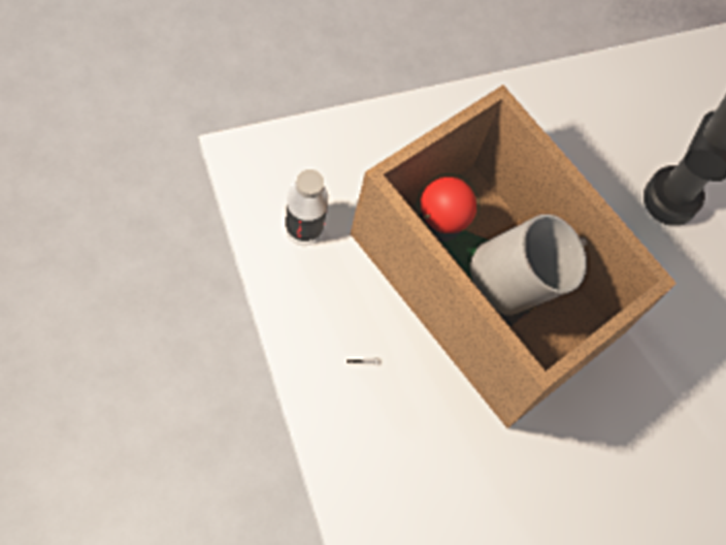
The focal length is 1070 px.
<question>Estimate the camera's range to the bottle located at column 306, row 209.</question>
<answer>The z-distance from the camera to the bottle located at column 306, row 209 is 1.21 metres.</answer>
<question>How much more depth does the surface at column 483, row 65 have than the mug located at column 545, row 257?</question>
<answer>The range offset of the surface at column 483, row 65 beyond the mug located at column 545, row 257 is 0.93 metres.</answer>
<question>How much more distant from the viewpoint is the surface at column 654, row 197 than the surface at column 479, row 314?</question>
<answer>How much farther the surface at column 654, row 197 is than the surface at column 479, row 314 from the camera: 0.22 metres.</answer>
<question>Please tell me the depth of the surface at column 520, row 52 as seen from the camera.</question>
<answer>The surface at column 520, row 52 appears at a camera distance of 2.18 metres.</answer>
